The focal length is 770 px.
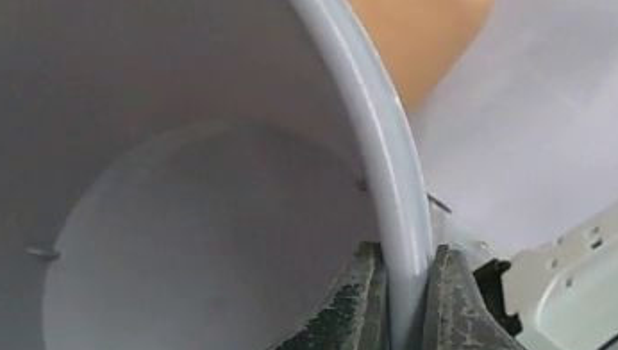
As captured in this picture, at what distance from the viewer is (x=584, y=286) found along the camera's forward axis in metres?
0.408

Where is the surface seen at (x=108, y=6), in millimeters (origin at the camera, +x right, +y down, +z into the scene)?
(-44, -38, 186)

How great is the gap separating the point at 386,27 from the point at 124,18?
273 millimetres

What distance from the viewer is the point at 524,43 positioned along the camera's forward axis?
661mm

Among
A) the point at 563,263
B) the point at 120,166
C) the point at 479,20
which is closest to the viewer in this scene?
the point at 120,166

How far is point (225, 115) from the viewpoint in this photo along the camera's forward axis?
20.0 centimetres

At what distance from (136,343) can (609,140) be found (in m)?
0.593

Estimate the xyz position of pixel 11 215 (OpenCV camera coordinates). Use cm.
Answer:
(-7.7, 1.1, 22.2)

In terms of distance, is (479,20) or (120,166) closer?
(120,166)

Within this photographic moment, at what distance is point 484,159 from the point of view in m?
0.739

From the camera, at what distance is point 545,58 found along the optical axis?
664 millimetres

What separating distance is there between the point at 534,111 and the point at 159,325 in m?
0.554

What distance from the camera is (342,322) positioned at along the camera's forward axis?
10.3 cm

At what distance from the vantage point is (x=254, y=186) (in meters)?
0.201

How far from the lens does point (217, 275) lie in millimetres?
207

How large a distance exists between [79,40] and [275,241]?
0.220 ft

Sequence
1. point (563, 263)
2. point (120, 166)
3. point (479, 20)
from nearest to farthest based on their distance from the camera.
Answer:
point (120, 166) → point (563, 263) → point (479, 20)

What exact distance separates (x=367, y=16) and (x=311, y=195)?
26.2cm

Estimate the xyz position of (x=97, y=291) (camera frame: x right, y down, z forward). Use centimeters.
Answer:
(-5.5, 3.2, 22.1)

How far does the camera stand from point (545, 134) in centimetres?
71.1

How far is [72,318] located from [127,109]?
0.198 ft

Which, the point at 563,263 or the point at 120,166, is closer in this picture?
the point at 120,166
